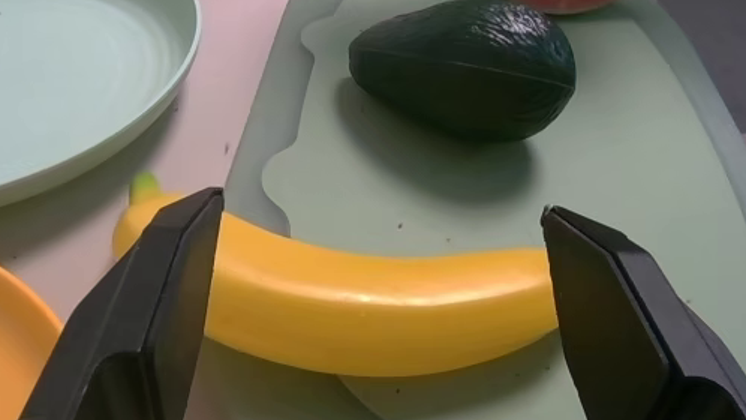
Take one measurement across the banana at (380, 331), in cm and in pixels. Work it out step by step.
True span ≈ 3.2 cm
Edges: (375, 375), (389, 257)
Span in pixels = sqrt((389 - 375)^2 + (375 - 257)^2) = 119 px
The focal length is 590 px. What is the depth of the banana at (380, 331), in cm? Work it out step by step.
Depth = focal length * true span / span in pixels = 590 * 3.2 / 119 = 15.9 cm
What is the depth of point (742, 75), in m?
1.666
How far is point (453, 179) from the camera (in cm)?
23.3
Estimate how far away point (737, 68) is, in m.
1.689
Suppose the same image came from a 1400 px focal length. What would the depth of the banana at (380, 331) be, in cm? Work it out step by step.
Depth = focal length * true span / span in pixels = 1400 * 3.2 / 119 = 37.6 cm
